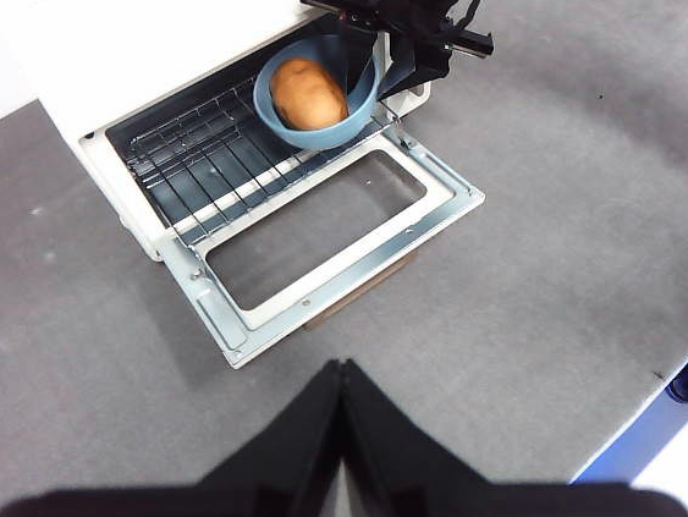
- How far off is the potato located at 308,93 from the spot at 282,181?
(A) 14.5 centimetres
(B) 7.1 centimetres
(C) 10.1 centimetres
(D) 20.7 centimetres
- C
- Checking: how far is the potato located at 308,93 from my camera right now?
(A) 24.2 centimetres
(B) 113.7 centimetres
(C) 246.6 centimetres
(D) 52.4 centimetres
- D
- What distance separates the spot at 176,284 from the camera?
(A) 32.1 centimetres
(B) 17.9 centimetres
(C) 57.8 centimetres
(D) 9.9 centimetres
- C
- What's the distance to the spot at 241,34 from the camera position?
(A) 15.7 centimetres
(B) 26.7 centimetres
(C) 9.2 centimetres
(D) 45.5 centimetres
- D
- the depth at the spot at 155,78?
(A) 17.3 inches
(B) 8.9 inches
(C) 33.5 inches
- A
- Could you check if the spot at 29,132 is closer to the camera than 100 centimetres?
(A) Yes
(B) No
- A
